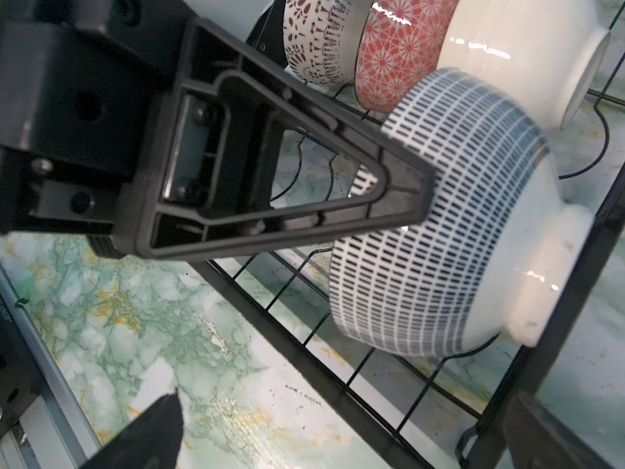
(1) How far off is the cream bowl near (522, 27) from whoever took this picture?
Solution: From the viewpoint of this photo, the cream bowl near (522, 27) is 157 millimeters away.
(2) From this vantage point, how far off is the pink-red bowl near (406, 21)?
Solution: The pink-red bowl near (406, 21) sits 188 millimeters from the camera.
(3) distance from camera to the navy bowl near (449, 219)?
Solution: Looking through the camera, the navy bowl near (449, 219) is about 98 millimeters away.
(4) Range to the surface at (296, 240)?
Solution: As far as I can tell, the surface at (296, 240) is 102 millimeters from the camera.
(5) Can you estimate how far the pink-red bowl near (406, 21) is from the cream bowl near (522, 27)?
Solution: As the crow flies, the cream bowl near (522, 27) to the pink-red bowl near (406, 21) is 62 millimeters.
(6) Depth reading at the surface at (47, 323)?
Solution: The z-distance from the camera to the surface at (47, 323) is 317 millimeters.
(7) Compute the depth of the surface at (411, 427) in camera coordinates.
Solution: The surface at (411, 427) has a depth from the camera of 202 millimeters.
(8) Let me check the distance from the black-and-white bowl near (319, 16) to the navy bowl near (449, 219).
Solution: A straight line from the black-and-white bowl near (319, 16) to the navy bowl near (449, 219) would be 192 millimeters long.
